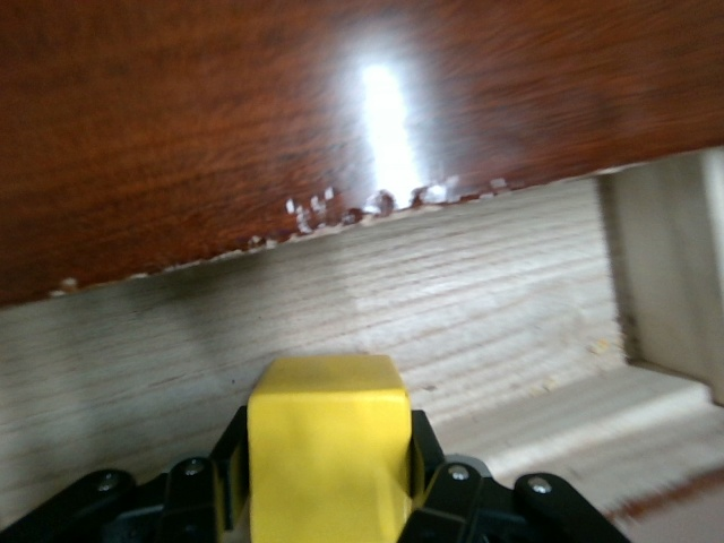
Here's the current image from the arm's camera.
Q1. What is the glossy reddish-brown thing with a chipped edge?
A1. It is a polished wooden panel or board with a worn lower edge.

Q2. Work out how far the yellow block at <328, 442> is from pixel <472, 135>.
A2. 9.9 cm.

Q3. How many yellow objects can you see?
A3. Just one

Q4. From the camera, how far is the yellow block at <328, 442>?
A4. 13.5 cm.

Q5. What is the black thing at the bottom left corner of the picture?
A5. Part of the robot's gripper

